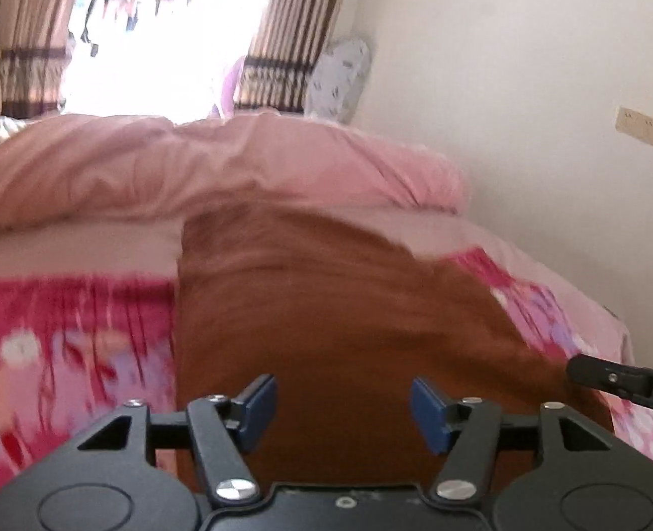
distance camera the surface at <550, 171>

1168 mm

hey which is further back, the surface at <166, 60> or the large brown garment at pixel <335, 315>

the surface at <166, 60>

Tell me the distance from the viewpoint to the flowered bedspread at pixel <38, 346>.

265 mm

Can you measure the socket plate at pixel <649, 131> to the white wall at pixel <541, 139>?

446 mm

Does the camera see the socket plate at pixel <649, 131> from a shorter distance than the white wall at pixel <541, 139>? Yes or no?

yes

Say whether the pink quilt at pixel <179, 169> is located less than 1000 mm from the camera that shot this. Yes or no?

yes

